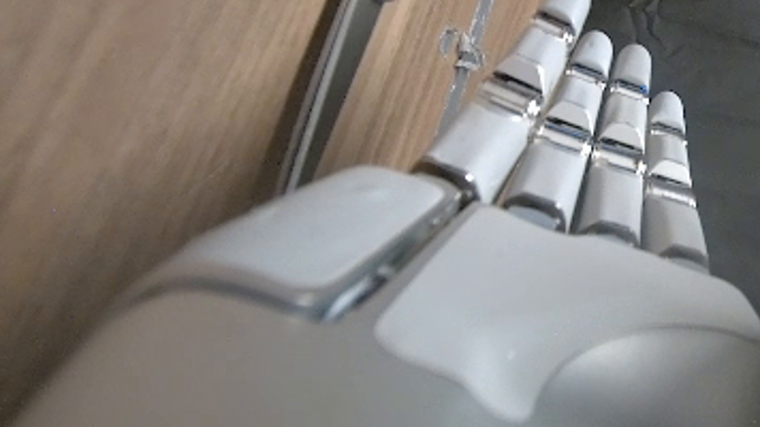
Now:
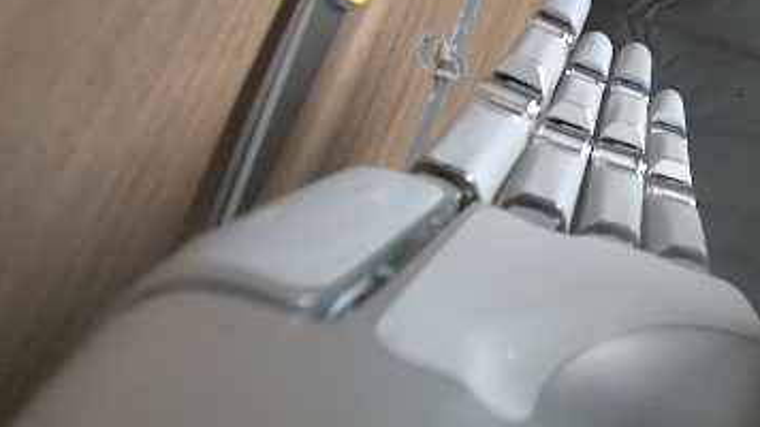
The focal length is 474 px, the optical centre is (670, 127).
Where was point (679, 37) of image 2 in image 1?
[681, 27]
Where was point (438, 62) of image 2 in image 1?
[459, 54]
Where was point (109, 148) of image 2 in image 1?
[195, 126]
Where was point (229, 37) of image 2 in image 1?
[287, 27]
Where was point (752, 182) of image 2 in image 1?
[756, 167]
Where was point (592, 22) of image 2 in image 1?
[593, 19]
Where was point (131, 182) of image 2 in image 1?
[211, 158]
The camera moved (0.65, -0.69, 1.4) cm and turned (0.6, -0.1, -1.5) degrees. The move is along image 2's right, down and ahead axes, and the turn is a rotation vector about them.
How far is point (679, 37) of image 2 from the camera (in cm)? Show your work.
Match in image 1: (681, 27)
Lens distortion: small, but non-square pixels can throw off triangulation
Depth by eye ~ 58.2 cm
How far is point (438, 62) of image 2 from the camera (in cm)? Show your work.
Match in image 1: (459, 54)
Lens distortion: small
Without the rotation = (459, 54) rotated by (-0.6, 0.1, 1.5) degrees = (462, 54)
Parallax in x = 462 - 438 = 24 px
Pixels from centre = 462 - 670 = -208 px
Depth = (focal length * move right - pixels from centre * move ahead) / parallax = (474 * 0.65 - (-208) * 1.4) / 24 = (308.1 - (-291.2)) / 24 = 599.3 / 24 = 25.0 cm
